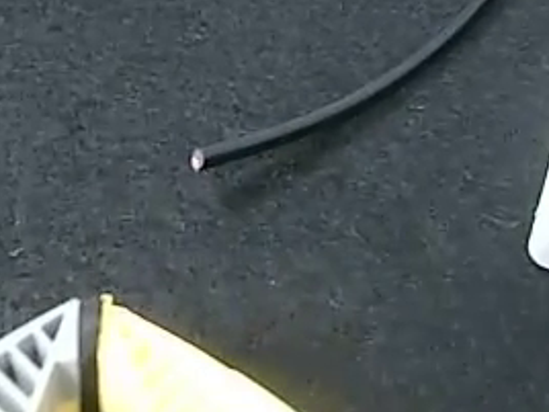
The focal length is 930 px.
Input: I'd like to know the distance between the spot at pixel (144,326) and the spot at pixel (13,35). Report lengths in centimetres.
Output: Best guess: 9.4 centimetres.
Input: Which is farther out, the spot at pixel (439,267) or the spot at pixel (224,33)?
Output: I think the spot at pixel (224,33).
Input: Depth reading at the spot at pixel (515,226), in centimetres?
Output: Somewhere near 17.4 centimetres.
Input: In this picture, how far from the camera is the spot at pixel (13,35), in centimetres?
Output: Somewhere near 19.2 centimetres.
